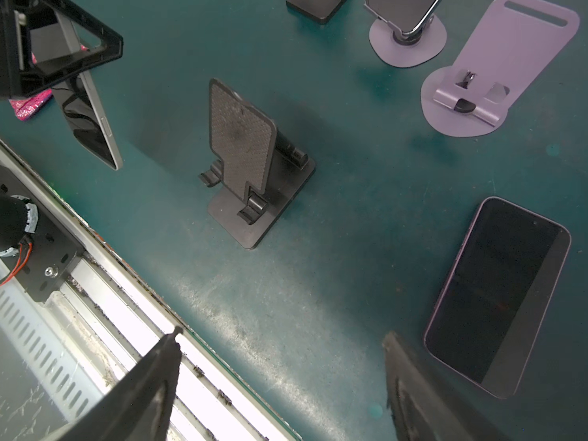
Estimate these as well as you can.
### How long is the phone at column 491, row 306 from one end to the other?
14.7cm

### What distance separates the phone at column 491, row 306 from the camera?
22.7cm

